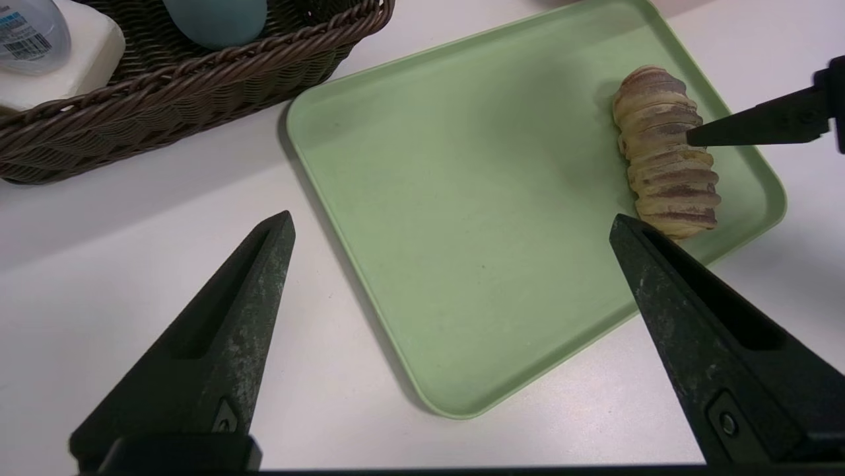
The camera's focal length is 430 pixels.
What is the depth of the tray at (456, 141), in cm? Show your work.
Actual span ≈ 27.1 cm
Opposite edges: (466, 38), (610, 329)
Apparent span = √((610 - 466)² + (329 - 38)²) = 325 px
Depth = focal length · actual span / apparent span = 430 · 27.1 / 325 = 35.9 cm
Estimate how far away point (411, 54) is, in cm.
35.5
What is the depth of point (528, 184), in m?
0.35
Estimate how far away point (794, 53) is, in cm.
45.2
